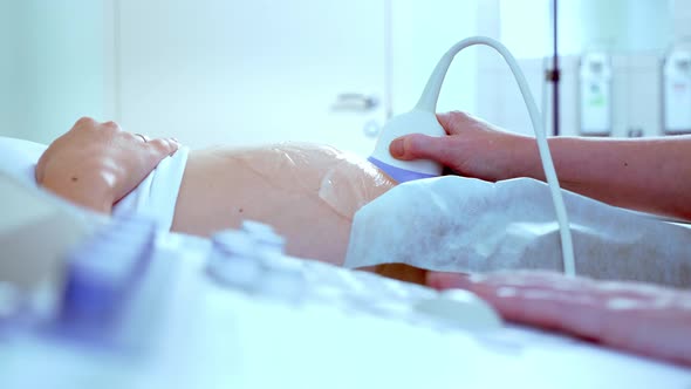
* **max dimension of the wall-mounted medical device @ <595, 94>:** 0.8 ft
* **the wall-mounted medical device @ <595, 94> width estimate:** 0.3 ft
